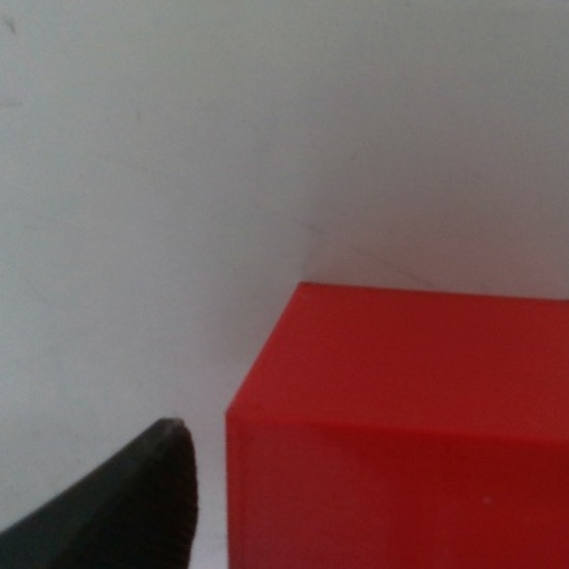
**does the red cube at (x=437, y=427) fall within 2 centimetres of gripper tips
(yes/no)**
No

